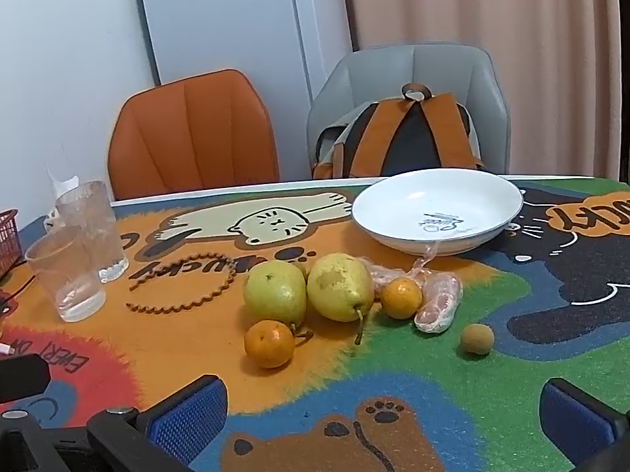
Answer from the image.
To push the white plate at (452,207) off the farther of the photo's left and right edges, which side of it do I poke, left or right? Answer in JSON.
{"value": "right"}
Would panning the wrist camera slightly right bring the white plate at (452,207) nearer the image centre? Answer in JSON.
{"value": "yes"}
